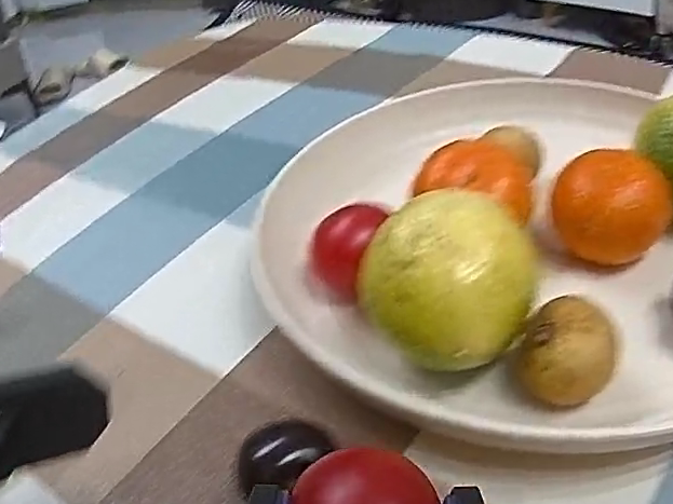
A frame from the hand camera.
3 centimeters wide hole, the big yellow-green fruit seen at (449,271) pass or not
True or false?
false

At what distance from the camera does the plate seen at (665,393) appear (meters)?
0.188 meters

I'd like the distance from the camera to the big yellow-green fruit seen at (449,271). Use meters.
0.171 meters

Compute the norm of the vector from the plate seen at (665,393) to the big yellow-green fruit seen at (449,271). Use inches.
3.1 inches

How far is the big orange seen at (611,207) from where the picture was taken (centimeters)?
20.9 centimeters

